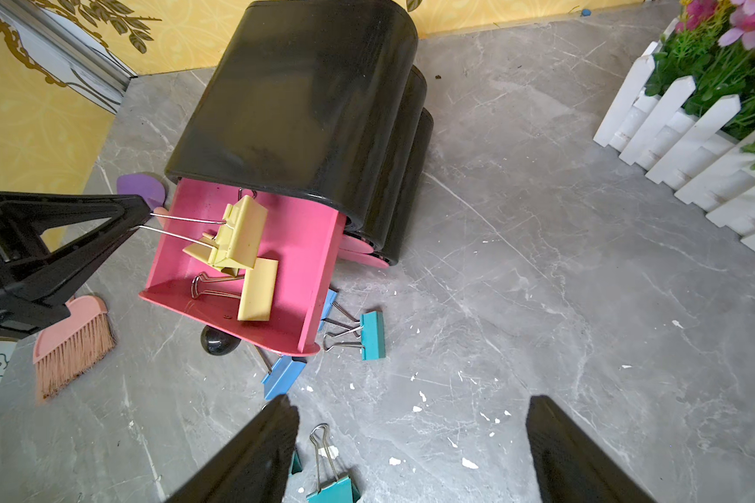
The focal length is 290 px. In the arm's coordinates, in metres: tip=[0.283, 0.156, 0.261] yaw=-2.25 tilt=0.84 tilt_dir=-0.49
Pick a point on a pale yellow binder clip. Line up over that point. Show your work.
Pale yellow binder clip: pixel (244, 231)
Going straight down, the gripper lands at: (454, 376)
Gap right in the picture ~ -0.148 m
Gap up in the picture ~ 0.102 m
Picture right, in the arm's axes = (cos(yaw), sin(yaw)) = (cos(-2.25), sin(-2.25)) = (-0.628, -0.778)
Picture up, in the arm's axes = (-sin(yaw), cos(yaw)) = (0.778, -0.628)
Move = gap right * picture right + gap up * picture up = -0.148 * (-0.628, -0.778) + 0.102 * (0.778, -0.628) = (0.172, 0.051) m
New position = tip + move = (0.283, 0.156) + (0.172, 0.051) = (0.455, 0.207) m
Length of the move = sqrt(0.172**2 + 0.051**2) = 0.179 m
Already lined up (within 0.02 m)? 0.179 >= 0.02, so no
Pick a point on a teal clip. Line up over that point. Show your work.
Teal clip: pixel (333, 482)
Going straight down, the gripper lands at: (454, 376)
Gap right in the picture ~ -0.135 m
Gap up in the picture ~ -0.103 m
Picture right, in the arm's axes = (cos(yaw), sin(yaw)) = (cos(-2.25), sin(-2.25)) = (-0.628, -0.778)
Picture up, in the arm's axes = (-sin(yaw), cos(yaw)) = (0.778, -0.628)
Move = gap right * picture right + gap up * picture up = -0.135 * (-0.628, -0.778) + (-0.103) * (0.778, -0.628) = (0.005, 0.170) m
New position = tip + move = (0.283, 0.156) + (0.005, 0.170) = (0.288, 0.326) m
Length of the move = sqrt(0.005**2 + 0.170**2) = 0.170 m
Already lined up (within 0.02 m)? 0.170 >= 0.02, so no
